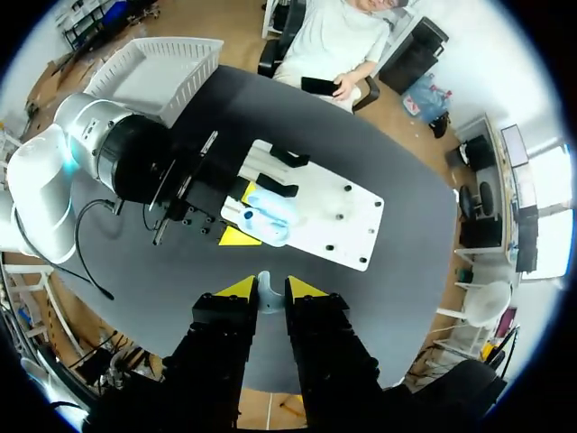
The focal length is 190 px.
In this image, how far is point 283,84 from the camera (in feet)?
1.259

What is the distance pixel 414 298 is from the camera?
1.194ft

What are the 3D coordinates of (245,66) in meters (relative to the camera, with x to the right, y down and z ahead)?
(-0.273, -1.217, 1.258)

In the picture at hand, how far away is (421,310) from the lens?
0.365 meters

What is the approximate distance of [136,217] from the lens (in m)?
0.287

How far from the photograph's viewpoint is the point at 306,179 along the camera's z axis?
0.346 metres

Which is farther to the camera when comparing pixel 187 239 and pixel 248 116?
pixel 248 116

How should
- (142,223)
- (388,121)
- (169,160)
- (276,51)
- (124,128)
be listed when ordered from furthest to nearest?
(388,121) → (276,51) → (142,223) → (169,160) → (124,128)

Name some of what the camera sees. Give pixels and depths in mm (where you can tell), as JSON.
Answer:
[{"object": "case", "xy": [270, 210], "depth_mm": 166}, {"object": "small pale earbud", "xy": [264, 278]}]

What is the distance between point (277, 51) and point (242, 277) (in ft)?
3.403

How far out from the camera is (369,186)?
0.377 metres

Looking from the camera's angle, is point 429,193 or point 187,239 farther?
point 429,193

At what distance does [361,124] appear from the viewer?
1.322 feet

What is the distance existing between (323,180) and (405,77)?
2.045m

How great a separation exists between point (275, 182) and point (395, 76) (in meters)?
2.123

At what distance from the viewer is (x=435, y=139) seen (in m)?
1.544

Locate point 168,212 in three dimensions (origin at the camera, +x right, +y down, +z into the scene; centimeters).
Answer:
(-10.2, 0.2, 15.7)

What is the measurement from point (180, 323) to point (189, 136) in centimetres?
35.8
